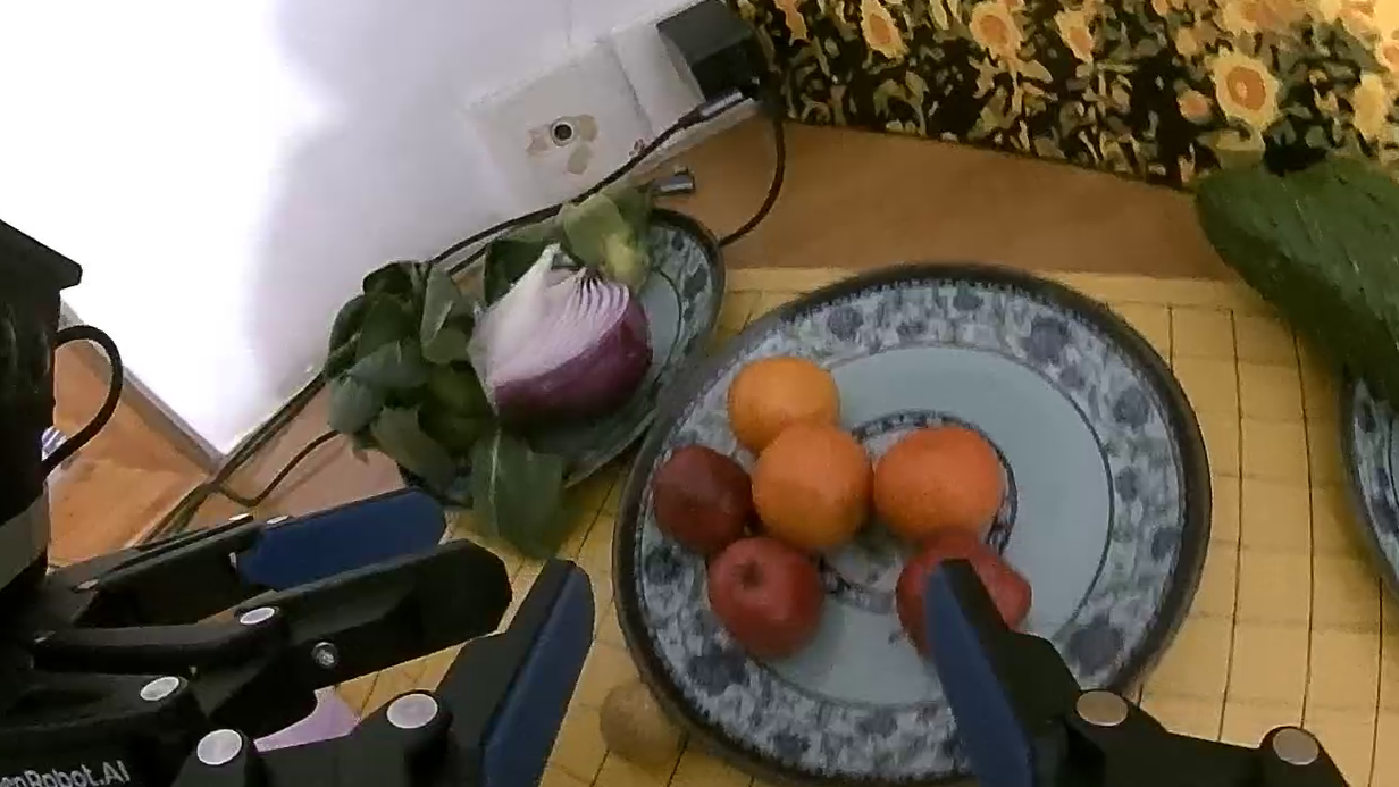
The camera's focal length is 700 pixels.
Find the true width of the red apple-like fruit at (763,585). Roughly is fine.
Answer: 28 mm
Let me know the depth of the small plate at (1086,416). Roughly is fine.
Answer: 195 mm
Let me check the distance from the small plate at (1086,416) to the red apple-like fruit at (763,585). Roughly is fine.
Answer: 108 mm
